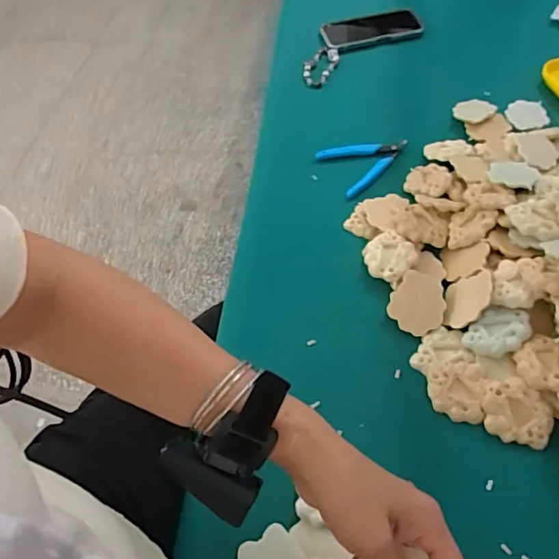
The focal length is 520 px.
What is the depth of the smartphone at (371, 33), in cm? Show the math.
Edge pixels: (322, 41), (420, 21)
Physical size across the line of sight ≈ 17.5 cm
Size in the image = √((420 − 322)² + (41 − 21)²) = 100 px
Distance = focal length × physical size / size in the image = 520 × 17.5 / 100 = 91.0 cm
